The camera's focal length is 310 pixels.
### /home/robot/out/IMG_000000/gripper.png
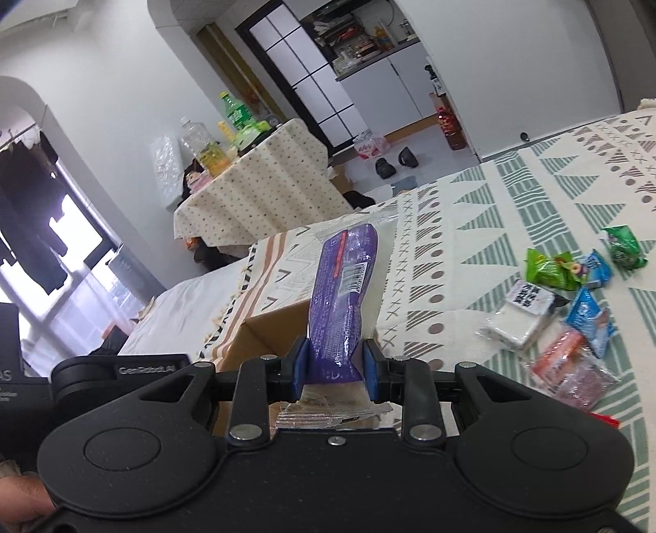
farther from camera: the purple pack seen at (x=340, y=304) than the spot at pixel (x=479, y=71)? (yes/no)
no
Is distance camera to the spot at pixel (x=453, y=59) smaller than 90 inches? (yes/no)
yes
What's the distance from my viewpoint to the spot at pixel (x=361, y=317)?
5.3 inches
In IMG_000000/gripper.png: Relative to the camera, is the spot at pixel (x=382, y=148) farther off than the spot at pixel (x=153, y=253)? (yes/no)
yes
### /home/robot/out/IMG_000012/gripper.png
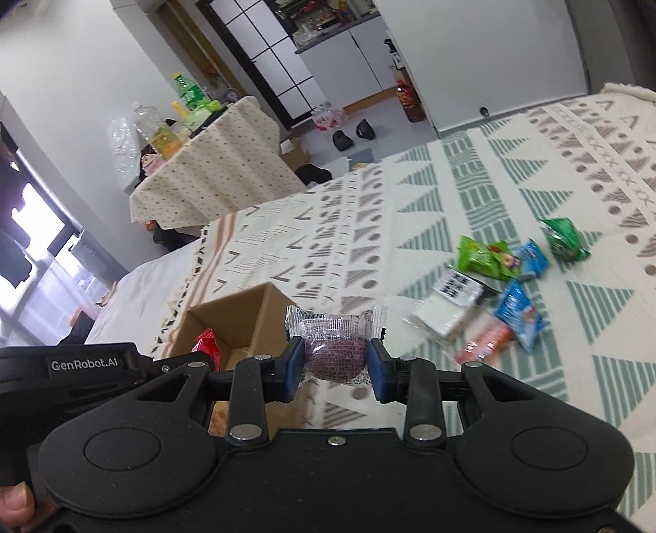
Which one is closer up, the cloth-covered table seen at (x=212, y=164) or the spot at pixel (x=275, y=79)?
the cloth-covered table seen at (x=212, y=164)
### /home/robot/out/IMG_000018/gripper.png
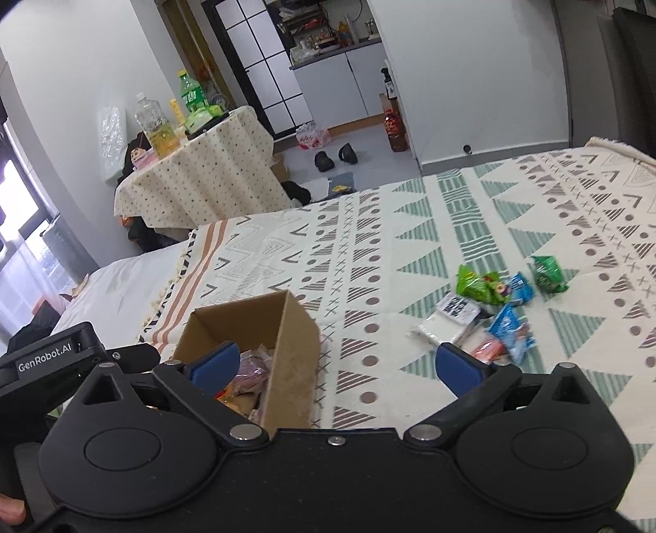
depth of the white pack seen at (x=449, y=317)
12.6 inches
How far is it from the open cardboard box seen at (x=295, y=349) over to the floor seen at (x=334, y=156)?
82.3 inches
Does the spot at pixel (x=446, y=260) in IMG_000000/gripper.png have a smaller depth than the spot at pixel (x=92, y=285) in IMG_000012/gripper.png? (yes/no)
yes
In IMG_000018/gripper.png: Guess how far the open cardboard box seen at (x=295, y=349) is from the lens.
11.8 inches
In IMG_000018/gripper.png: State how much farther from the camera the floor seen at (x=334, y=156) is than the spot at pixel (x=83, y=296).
49.8 inches
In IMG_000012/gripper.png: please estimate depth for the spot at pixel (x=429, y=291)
12.7 inches
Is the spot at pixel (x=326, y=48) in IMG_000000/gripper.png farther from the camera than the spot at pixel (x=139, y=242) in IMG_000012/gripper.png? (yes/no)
yes
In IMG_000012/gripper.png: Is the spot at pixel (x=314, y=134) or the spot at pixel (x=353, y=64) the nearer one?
the spot at pixel (x=353, y=64)
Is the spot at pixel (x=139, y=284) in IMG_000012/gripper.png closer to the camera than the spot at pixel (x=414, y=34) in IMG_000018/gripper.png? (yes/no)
yes
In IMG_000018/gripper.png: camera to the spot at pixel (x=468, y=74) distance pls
45.9 inches
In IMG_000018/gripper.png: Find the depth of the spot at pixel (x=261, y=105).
115.0 inches
